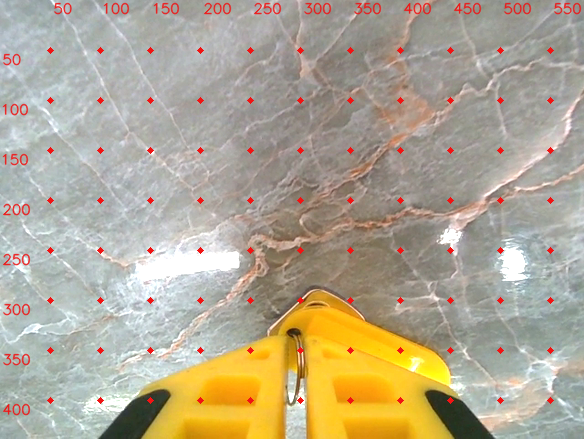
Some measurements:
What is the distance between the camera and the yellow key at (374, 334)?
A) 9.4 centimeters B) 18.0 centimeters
A
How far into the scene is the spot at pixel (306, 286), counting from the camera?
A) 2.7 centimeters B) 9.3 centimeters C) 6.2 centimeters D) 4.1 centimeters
B
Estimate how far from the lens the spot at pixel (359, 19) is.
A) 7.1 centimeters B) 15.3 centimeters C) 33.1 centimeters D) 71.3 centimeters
A
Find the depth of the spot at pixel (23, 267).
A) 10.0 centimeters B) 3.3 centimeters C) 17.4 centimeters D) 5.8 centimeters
A
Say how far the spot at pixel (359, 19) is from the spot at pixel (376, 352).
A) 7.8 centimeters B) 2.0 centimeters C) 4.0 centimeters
A
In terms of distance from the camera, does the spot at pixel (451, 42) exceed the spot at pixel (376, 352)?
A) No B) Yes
A
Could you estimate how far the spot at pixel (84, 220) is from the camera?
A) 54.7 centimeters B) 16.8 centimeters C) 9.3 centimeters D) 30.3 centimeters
C
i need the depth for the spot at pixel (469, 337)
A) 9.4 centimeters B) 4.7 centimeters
A
